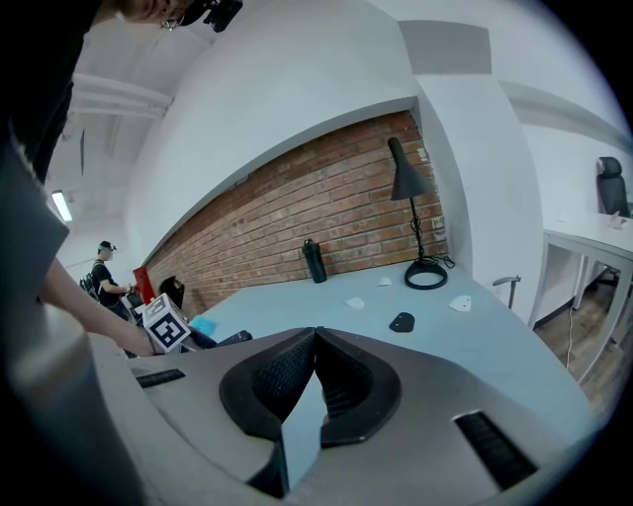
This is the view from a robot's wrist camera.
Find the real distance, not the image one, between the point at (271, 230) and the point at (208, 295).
Approximately 105.1 cm.
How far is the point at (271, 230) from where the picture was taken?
Approximately 82.6 cm.
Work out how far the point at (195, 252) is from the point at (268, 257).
Approximately 87.3 cm.
